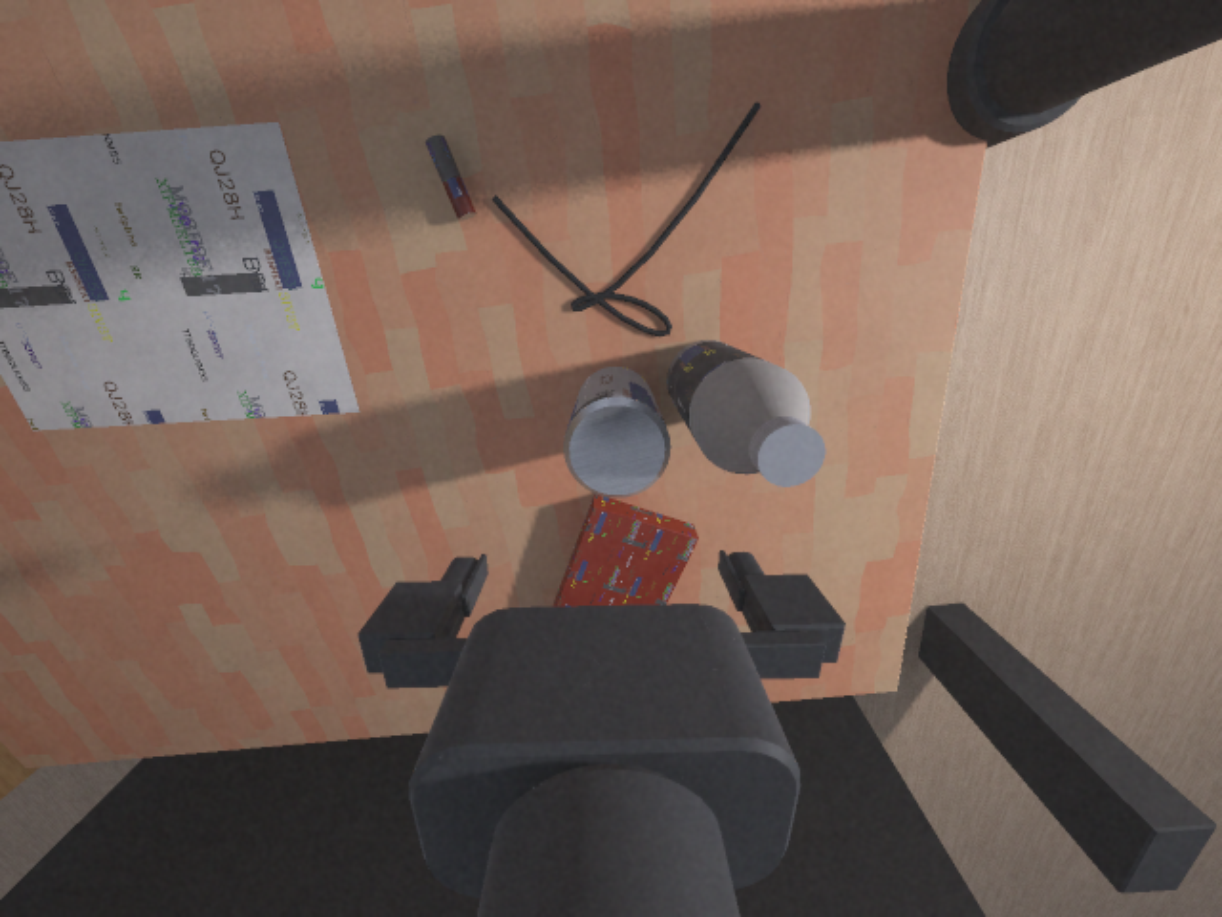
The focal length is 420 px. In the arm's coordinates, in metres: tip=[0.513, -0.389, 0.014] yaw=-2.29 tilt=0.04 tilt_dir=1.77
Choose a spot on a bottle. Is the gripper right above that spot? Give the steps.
Bottle: pixel (745, 413)
Spot straight below the gripper: (606, 470)
Offset right in the image ≈ 0.071 m
Offset up in the image ≈ 0.043 m
Image right, in the arm's axes = (cos(yaw), sin(yaw)) = (cos(-2.29), sin(-2.29)) = (-0.659, -0.752)
Image up, in the arm's axes = (-sin(yaw), cos(yaw)) = (0.752, -0.659)
Move = offset right × image right + offset up × image up = 0.071 × (-0.659, -0.752) + 0.043 × (0.752, -0.659) = (-0.014, -0.082) m
Goal = tip + move = (0.513, -0.389) + (-0.014, -0.082) = (0.499, -0.471) m
Length of the move = √((-0.014)² + (-0.082)²) = 0.083 m
Lined up (within 0.02 m)? 0.083 ≥ 0.02, so no
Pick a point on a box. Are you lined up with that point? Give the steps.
Box: pixel (625, 556)
Spot straight below the gripper: (606, 470)
Offset right in the image ≈ 0.015 m
Offset up in the image ≈ -0.128 m
Image right, in the arm's axes = (cos(yaw), sin(yaw)) = (cos(-2.29), sin(-2.29)) = (-0.659, -0.752)
Image up, in the arm's axes = (-sin(yaw), cos(yaw)) = (0.752, -0.659)
Move = offset right × image right + offset up × image up = 0.015 × (-0.659, -0.752) + (-0.128) × (0.752, -0.659) = (-0.106, 0.073) m
Goal = tip + move = (0.513, -0.389) + (-0.106, 0.073) = (0.407, -0.316) m
Length of the move = √((-0.106)² + 0.073²) = 0.129 m
Lined up (within 0.02 m)? 0.129 ≥ 0.02, so no
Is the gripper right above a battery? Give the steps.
Battery: pixel (451, 176)
Spot straight below the gripper: (606, 470)
Offset right in the image ≈ -0.107 m
Offset up in the image ≈ 0.179 m
Image right, in the arm's axes = (cos(yaw), sin(yaw)) = (cos(-2.29), sin(-2.29)) = (-0.659, -0.752)
Image up, in the arm's axes = (-sin(yaw), cos(yaw)) = (0.752, -0.659)
Move = offset right × image right + offset up × image up = -0.107 × (-0.659, -0.752) + 0.179 × (0.752, -0.659) = (0.205, -0.037) m
Goal = tip + move = (0.513, -0.389) + (0.205, -0.037) = (0.718, -0.426) m
Length of the move = √(0.205² + (-0.037)²) = 0.208 m
Lined up (within 0.02 m)? 0.208 ≥ 0.02, so no
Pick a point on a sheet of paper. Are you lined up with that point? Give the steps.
Sheet of paper: pixel (163, 281)
Spot straight below the gripper: (606, 470)
Offset right in the image ≈ -0.350 m
Offset up in the image ≈ 0.113 m
Image right, in the arm's axes = (cos(yaw), sin(yaw)) = (cos(-2.29), sin(-2.29)) = (-0.659, -0.752)
Image up, in the arm's axes = (-sin(yaw), cos(yaw)) = (0.752, -0.659)
Move = offset right × image right + offset up × image up = -0.350 × (-0.659, -0.752) + 0.113 × (0.752, -0.659) = (0.316, 0.189) m
Goal = tip + move = (0.513, -0.389) + (0.316, 0.189) = (0.829, -0.200) m
Length of the move = √(0.316² + 0.189²) = 0.368 m
Lined up (within 0.02 m)? 0.368 ≥ 0.02, so no
